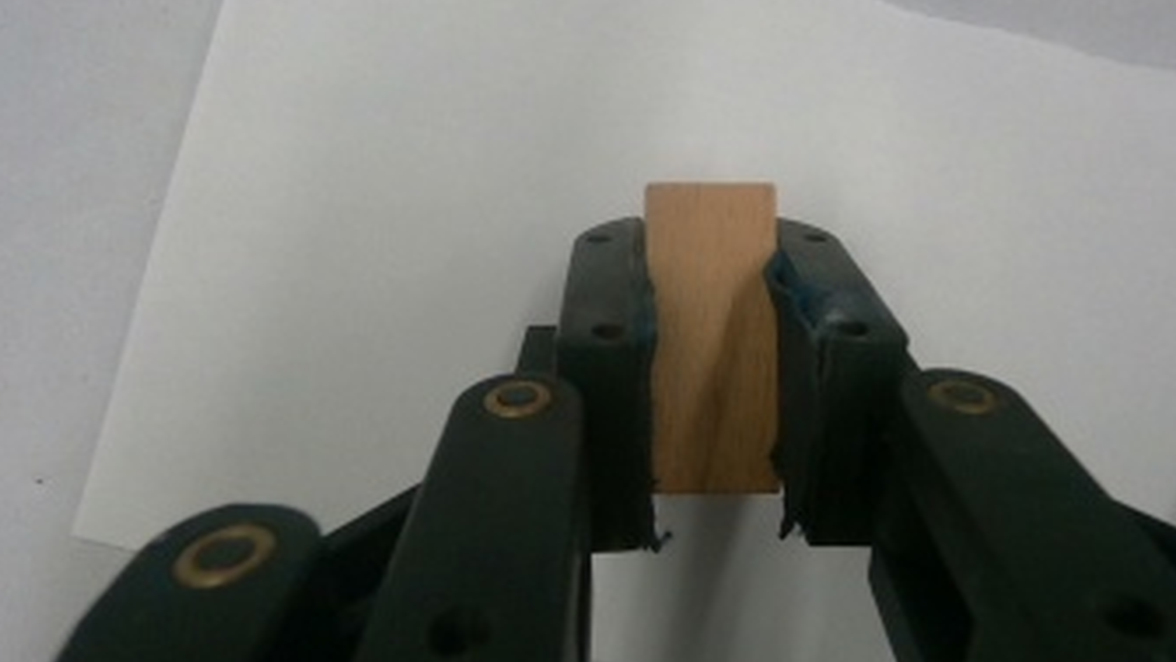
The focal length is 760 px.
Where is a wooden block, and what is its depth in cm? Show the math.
Pixel: (708, 222)
Endpoints: (710, 187), (710, 492)
Size in the image = 492 - 187 = 305 px
True size ≈ 3.9 cm
Depth = focal length · true size / size in the image = 760 · 3.9 / 305 = 9.7 cm
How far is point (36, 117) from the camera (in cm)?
10.7
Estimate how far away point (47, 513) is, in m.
0.104
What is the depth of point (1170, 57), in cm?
11.5
